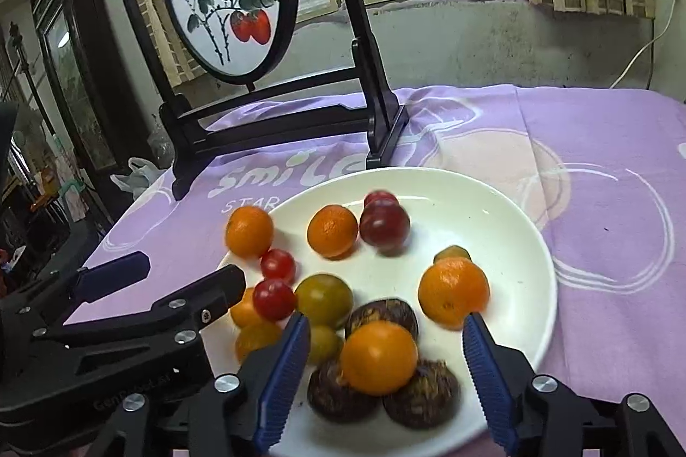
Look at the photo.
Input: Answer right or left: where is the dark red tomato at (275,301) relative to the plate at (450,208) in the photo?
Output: left
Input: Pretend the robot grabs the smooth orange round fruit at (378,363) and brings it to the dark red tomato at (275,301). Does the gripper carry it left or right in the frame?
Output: left
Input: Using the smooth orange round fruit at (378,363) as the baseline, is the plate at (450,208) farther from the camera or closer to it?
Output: farther
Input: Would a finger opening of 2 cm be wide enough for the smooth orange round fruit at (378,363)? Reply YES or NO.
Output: NO
